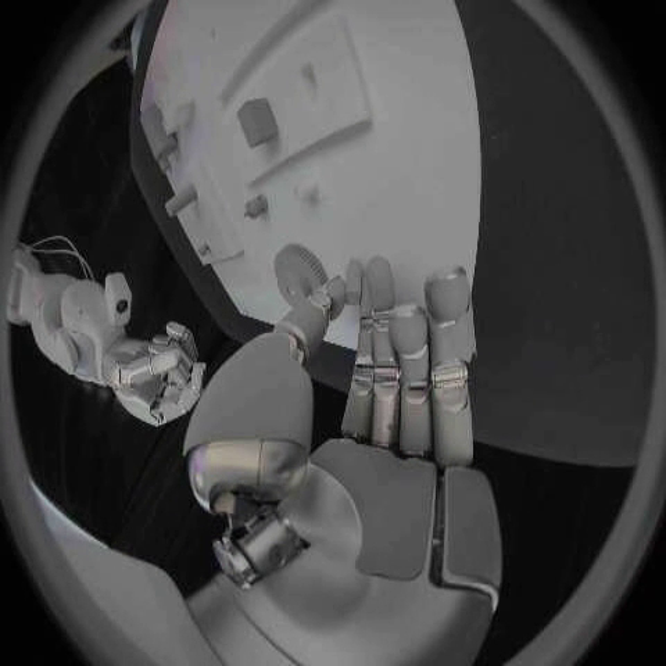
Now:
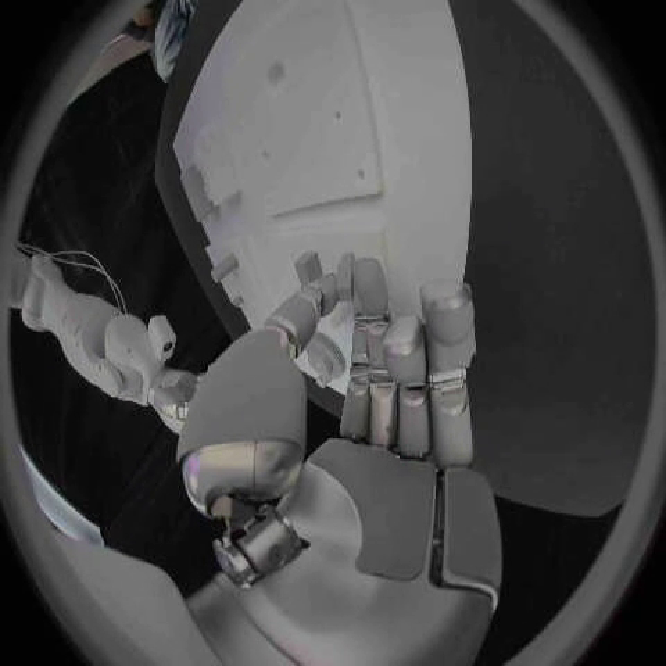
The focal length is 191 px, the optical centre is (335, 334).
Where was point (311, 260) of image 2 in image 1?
[258, 101]
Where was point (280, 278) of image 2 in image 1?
[236, 178]
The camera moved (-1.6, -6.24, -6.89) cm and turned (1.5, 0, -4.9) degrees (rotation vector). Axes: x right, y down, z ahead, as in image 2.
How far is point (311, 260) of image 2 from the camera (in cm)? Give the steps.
Same point in image 1: (258, 101)
Lens distortion: too large to triangulate
Depth ≈ 14.3 cm
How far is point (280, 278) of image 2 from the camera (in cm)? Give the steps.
Same point in image 1: (236, 178)
Lens distortion: too large to triangulate
Depth ≈ 20.3 cm
